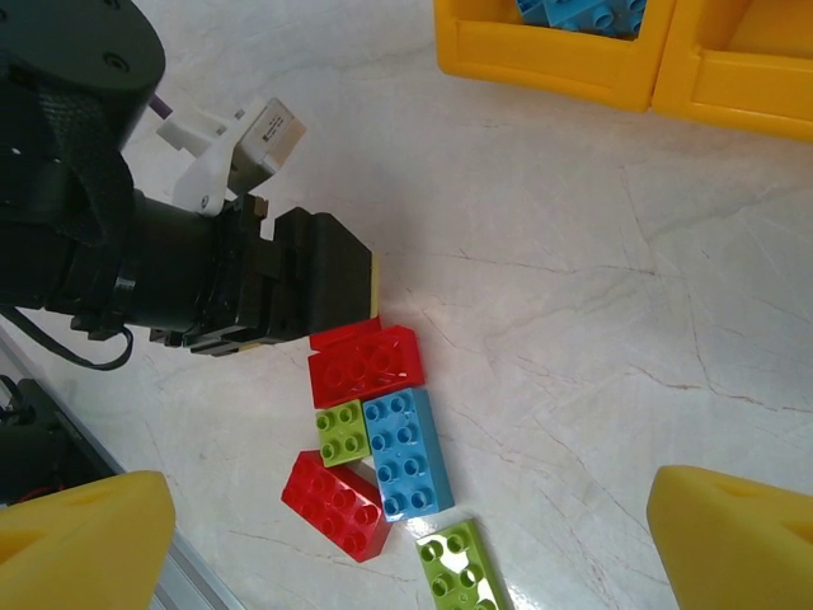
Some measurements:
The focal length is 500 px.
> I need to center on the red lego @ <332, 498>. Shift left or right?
Left
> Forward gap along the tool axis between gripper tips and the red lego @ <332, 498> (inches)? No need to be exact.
About 5 inches
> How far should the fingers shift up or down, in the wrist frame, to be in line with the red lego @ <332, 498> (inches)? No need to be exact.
6 inches down
